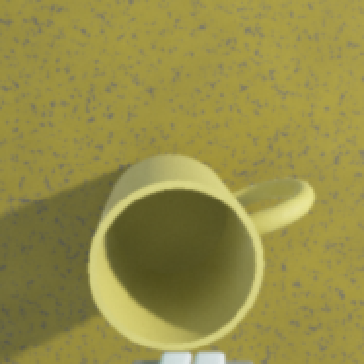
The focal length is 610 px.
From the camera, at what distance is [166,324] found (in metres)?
0.281

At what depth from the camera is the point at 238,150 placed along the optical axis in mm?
356

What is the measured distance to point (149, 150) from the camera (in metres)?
0.354

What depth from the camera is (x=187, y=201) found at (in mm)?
355

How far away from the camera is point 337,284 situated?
371 mm

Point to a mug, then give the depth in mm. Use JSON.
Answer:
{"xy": [183, 250], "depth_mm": 359}

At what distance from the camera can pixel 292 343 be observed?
1.231ft

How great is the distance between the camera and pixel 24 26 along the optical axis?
1.116 ft

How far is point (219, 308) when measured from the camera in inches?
11.08
